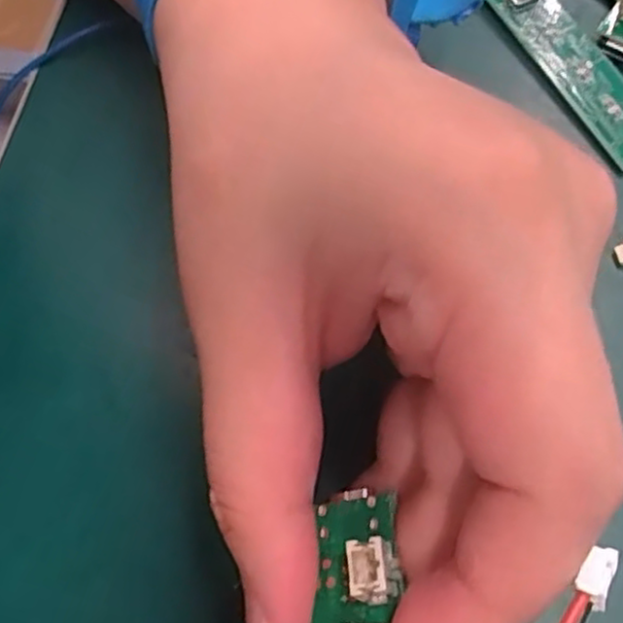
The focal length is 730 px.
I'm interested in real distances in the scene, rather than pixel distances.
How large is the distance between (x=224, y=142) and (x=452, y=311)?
1.92 inches

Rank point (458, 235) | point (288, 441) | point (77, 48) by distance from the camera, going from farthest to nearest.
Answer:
point (77, 48)
point (288, 441)
point (458, 235)

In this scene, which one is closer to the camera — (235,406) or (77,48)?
(235,406)

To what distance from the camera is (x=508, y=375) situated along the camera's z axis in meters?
0.087

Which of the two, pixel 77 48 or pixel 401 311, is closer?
pixel 401 311

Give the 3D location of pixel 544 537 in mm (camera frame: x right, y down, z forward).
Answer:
(28, 28, 87)

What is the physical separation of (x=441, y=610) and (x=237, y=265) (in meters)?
0.057

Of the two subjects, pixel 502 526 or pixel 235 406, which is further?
pixel 235 406

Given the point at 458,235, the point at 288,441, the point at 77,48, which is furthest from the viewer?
the point at 77,48

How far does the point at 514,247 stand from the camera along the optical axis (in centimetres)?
8.7

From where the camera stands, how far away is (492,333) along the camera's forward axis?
0.087 meters

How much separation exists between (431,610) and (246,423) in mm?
38

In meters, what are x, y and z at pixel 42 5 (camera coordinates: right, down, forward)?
(-0.268, -0.305, 0.735)

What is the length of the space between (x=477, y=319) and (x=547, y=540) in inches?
1.12

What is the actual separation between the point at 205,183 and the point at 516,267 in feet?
0.169

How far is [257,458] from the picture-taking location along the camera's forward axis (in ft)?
0.360

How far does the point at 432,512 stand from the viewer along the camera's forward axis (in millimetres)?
108

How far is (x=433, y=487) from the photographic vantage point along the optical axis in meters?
0.107

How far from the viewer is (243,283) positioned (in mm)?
110

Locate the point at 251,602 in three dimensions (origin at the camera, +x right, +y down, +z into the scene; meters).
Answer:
(-0.009, 0.045, 0.113)

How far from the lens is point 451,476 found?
0.104 m

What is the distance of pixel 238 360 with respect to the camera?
112mm
